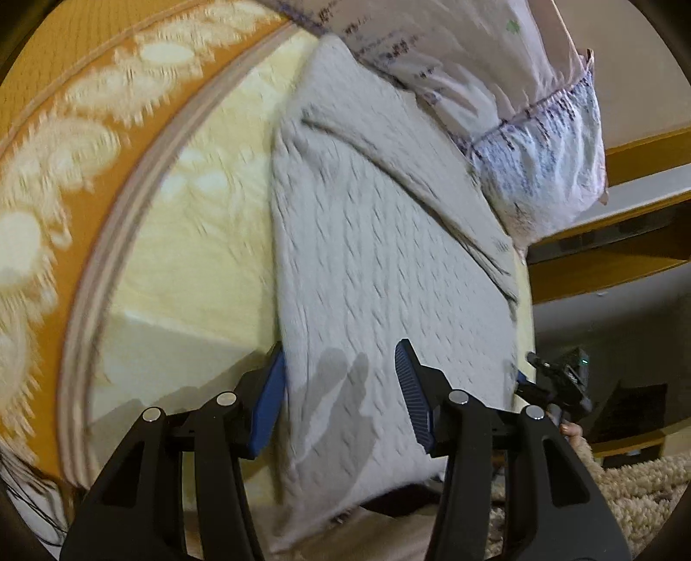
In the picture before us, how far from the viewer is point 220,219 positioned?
12.0cm

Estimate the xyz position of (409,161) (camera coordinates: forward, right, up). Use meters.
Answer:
(0.254, 0.067, 0.126)

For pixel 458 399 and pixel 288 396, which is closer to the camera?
pixel 458 399

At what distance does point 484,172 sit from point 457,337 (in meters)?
0.331

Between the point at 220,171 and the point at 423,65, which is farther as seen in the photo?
the point at 423,65

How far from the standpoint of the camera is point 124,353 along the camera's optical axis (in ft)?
0.255

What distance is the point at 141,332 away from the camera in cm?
8.5

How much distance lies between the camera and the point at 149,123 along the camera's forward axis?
0.095 meters

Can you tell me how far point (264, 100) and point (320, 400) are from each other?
0.644 feet

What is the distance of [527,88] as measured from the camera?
25.4cm

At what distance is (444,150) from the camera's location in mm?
351

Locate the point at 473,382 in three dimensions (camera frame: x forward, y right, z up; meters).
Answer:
(0.260, 0.145, -0.114)

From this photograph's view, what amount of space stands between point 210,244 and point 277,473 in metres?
0.121

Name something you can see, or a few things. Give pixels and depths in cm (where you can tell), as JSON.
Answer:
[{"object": "shaggy beige rug", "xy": [639, 496]}, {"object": "grey cable-knit sweater", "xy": [367, 259]}, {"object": "floral pillow", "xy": [518, 108], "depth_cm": 30.8}]

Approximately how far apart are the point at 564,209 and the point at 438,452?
65.4 cm

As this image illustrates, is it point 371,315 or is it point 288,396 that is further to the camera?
point 371,315

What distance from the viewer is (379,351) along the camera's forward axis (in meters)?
0.169

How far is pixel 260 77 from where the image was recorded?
0.495ft
